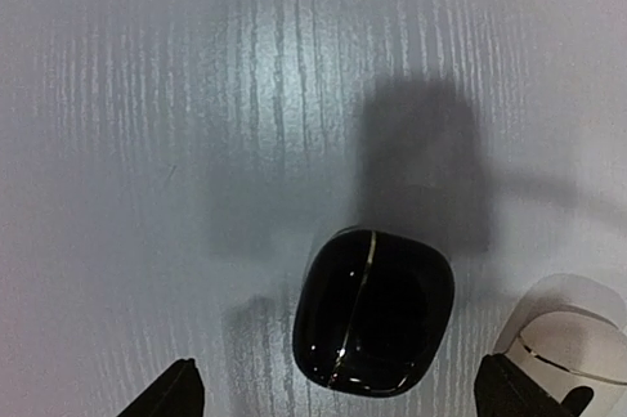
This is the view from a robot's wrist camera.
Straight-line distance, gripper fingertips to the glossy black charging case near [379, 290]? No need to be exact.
3 cm
